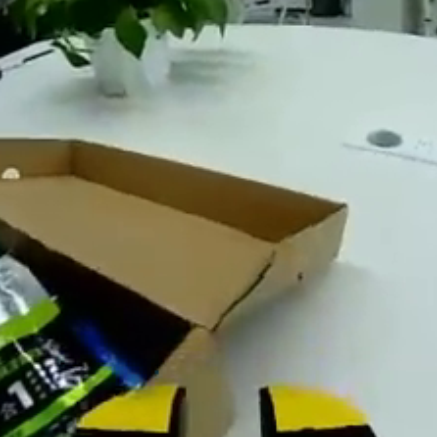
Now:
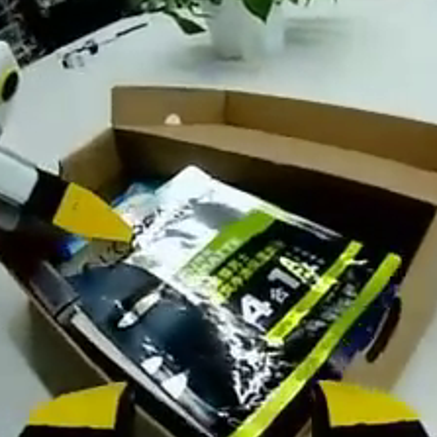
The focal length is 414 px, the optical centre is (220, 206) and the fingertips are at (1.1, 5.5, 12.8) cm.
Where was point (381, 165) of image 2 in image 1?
[209, 234]
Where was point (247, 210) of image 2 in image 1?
[28, 306]
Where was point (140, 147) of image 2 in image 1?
out of view
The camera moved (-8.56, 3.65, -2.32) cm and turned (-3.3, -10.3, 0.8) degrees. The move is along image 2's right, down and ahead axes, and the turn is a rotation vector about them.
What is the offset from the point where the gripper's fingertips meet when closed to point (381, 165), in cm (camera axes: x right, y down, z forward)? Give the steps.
Same point in image 1: (209, 234)
Lens distortion: too large to triangulate
Depth ≈ 32.4 cm
Right of the camera ≈ 13.3 cm
Down from the camera ≈ -3.4 cm
From the fingertips = (right, down, depth) − fingertips = (13.3, -3.4, 32.4) − (1.1, 5.5, 12.8) = (12.2, -8.9, 19.6) cm
Between the fingers? no
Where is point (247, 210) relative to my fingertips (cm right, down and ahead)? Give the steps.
Same point in image 1: (28, 306)
Lens distortion: too large to triangulate
Depth ≈ 23.9 cm
Right of the camera = (x − centre x) × depth ÷ focal length = (247 − 220) × 23.9 ÷ 414 = 1.6 cm
Down from the camera = (y − centre y) × depth ÷ focal length = (210 − 206) × 23.9 ÷ 414 = 0.2 cm
From the fingertips = (right, down, depth) − fingertips = (1.6, 0.2, 23.9) − (1.1, 5.5, 12.8) = (0.5, -5.3, 11.1) cm
Between the fingers? no
